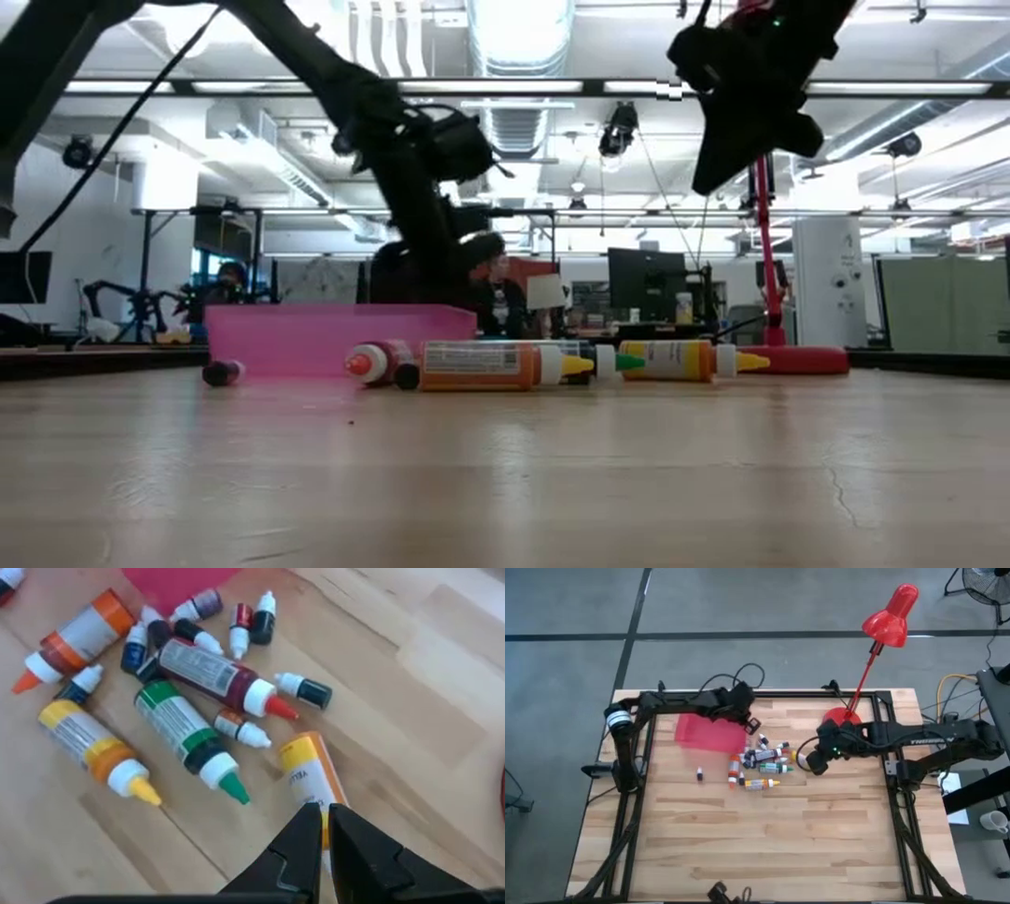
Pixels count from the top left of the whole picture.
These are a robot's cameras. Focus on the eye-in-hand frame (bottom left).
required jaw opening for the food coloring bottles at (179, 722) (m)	0.033
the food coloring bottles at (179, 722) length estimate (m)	0.123
